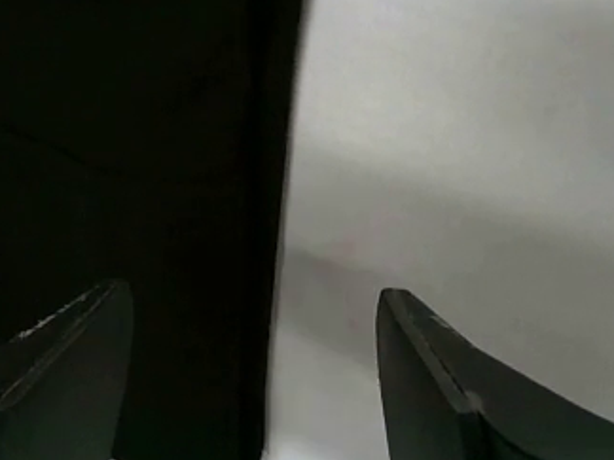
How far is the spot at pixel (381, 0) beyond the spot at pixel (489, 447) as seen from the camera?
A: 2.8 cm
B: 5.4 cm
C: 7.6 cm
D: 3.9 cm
C
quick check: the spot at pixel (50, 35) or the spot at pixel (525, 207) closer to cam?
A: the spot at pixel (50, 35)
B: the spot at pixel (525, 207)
B
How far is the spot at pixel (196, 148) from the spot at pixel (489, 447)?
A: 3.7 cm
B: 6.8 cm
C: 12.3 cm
C
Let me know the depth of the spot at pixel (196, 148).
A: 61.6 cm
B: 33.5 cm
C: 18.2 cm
C
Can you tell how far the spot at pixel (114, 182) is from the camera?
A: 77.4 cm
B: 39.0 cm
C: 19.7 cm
C
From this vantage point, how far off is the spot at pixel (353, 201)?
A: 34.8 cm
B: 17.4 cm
B
